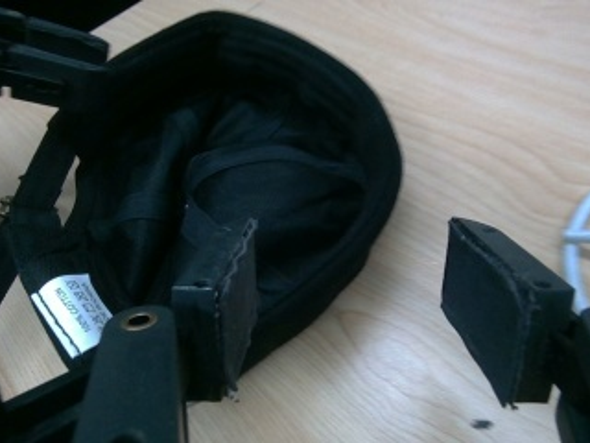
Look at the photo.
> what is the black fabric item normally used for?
it's worn on the head, for style or to keep the sun off.
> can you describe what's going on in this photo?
a black cap is lying with its inside facing up on a light wood-look surface. the black jaws of a gripper are open in the foreground, with one in front of the cap and the other off to the right. part of a pale, curved object shows at the right edge.
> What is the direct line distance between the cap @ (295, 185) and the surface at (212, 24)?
About 11.3 cm, straight-line.
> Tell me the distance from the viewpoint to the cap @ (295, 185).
Roughly 21.0 cm from the viewpoint.
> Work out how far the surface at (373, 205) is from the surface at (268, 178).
That's roughly 6.8 cm.
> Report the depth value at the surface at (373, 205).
I'd estimate 16.9 cm.
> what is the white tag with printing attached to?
it's attached to the inside edge of the black cap, near the back strap.
